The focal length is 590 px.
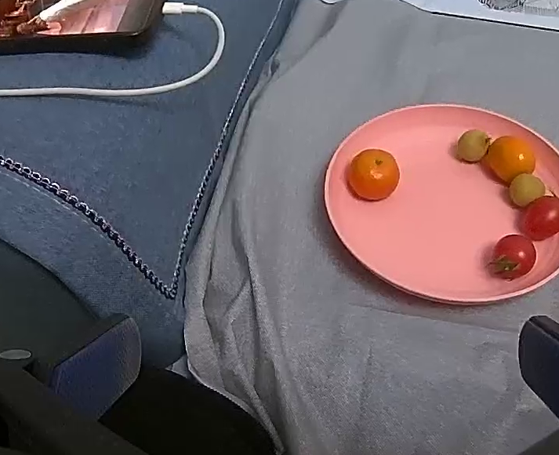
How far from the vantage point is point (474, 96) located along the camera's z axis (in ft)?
1.73

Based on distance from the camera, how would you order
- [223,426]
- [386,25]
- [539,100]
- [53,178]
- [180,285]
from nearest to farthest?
[53,178]
[223,426]
[180,285]
[539,100]
[386,25]

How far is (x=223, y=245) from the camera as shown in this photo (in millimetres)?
416

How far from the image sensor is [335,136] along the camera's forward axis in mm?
489

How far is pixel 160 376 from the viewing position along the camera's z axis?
1.170ft

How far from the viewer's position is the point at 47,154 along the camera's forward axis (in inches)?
11.93

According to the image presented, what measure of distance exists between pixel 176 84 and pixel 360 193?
17.1 cm

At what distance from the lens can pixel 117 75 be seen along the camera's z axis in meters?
0.35

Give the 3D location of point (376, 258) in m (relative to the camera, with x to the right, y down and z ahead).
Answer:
(0.069, 0.022, 0.413)

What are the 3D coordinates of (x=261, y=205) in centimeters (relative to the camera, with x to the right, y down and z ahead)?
(-1.4, -1.6, 43.7)

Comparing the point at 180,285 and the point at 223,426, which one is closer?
the point at 223,426

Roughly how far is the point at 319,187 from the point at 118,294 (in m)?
0.20

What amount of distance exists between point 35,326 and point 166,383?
0.09m

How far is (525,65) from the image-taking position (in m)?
0.55

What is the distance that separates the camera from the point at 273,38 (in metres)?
0.58

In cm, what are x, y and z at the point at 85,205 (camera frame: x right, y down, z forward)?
(-10.5, -1.1, 30.2)

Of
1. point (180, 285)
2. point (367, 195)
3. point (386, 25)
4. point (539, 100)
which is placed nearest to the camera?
point (180, 285)

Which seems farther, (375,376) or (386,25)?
(386,25)

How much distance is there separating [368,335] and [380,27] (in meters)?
0.37

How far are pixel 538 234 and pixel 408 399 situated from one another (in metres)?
0.16

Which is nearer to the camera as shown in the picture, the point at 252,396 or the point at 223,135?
the point at 252,396

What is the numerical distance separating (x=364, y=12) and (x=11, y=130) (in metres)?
0.44

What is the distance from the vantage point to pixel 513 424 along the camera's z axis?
0.33 meters
